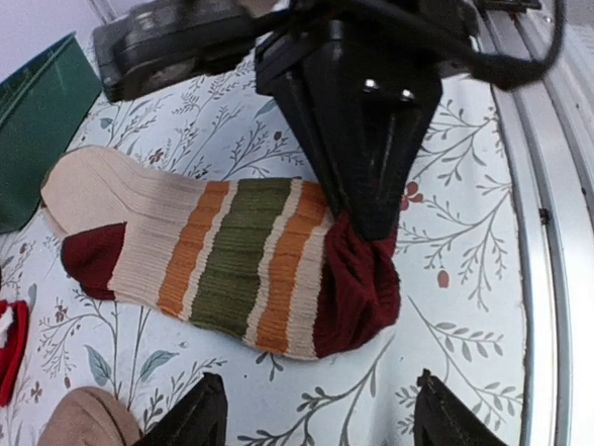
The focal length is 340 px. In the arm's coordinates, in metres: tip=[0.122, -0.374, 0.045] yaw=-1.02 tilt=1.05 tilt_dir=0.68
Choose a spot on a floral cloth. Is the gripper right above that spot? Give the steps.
Floral cloth: pixel (339, 411)
Spot straight below the gripper: (340, 401)
Gap right in the picture ≈ 0.000 m
Gap up in the picture ≈ -0.004 m
Picture right, in the arm's axes = (cos(yaw), sin(yaw)) = (cos(-1.02), sin(-1.02)) = (0.523, -0.852)
Picture up, in the arm's axes = (-sin(yaw), cos(yaw)) = (0.852, 0.523)
Move = gap right * picture right + gap up * picture up = 0.000 * (0.523, -0.852) + (-0.004) * (0.852, 0.523) = (-0.003, -0.002) m
Goal = tip + move = (0.122, -0.374) + (-0.003, -0.002) = (0.119, -0.376) m
Length of the move = sqrt((-0.003)^2 + (-0.002)^2) = 0.004 m
Lined up (within 0.02 m)? 0.004 < 0.02, so yes
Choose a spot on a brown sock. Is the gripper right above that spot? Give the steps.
Brown sock: pixel (91, 427)
Spot straight below the gripper: (340, 401)
Gap right in the picture ≈ -0.123 m
Gap up in the picture ≈ -0.027 m
Picture right, in the arm's axes = (cos(yaw), sin(yaw)) = (cos(-1.02), sin(-1.02)) = (0.523, -0.852)
Picture up, in the arm's axes = (-sin(yaw), cos(yaw)) = (0.852, 0.523)
Move = gap right * picture right + gap up * picture up = -0.123 * (0.523, -0.852) + (-0.027) * (0.852, 0.523) = (-0.087, 0.091) m
Goal = tip + move = (0.122, -0.374) + (-0.087, 0.091) = (0.035, -0.283) m
Length of the move = sqrt((-0.087)^2 + 0.091^2) = 0.126 m
Lined up (within 0.02 m)? 0.126 >= 0.02, so no
